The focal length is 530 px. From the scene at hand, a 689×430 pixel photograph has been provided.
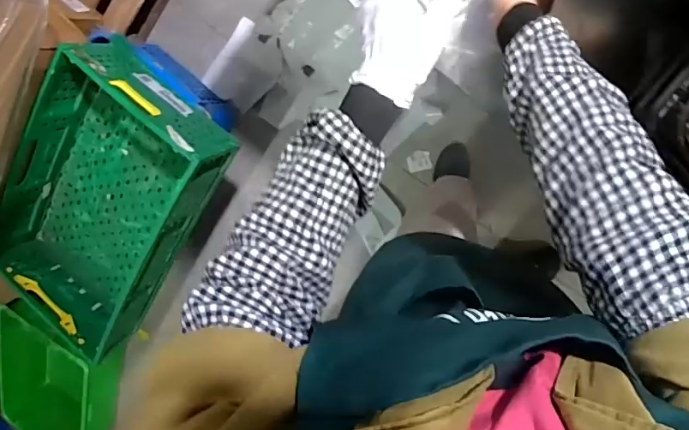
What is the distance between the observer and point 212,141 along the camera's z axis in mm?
1024

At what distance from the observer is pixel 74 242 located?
4.231ft

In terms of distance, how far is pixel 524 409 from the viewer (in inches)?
9.64

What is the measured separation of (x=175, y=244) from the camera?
1.151 meters

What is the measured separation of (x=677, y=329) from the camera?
0.806ft

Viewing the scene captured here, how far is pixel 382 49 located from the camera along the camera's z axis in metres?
0.415

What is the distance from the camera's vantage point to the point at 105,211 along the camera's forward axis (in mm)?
1244

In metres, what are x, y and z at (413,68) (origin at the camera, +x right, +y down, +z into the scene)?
(0.055, -0.120, 0.419)

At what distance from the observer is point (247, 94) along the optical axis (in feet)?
4.650

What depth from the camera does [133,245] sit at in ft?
4.104

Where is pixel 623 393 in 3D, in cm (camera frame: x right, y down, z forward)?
(13.2, 9.3, 22.5)

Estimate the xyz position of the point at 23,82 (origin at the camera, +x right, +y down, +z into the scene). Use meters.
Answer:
(-0.628, -0.225, 0.861)
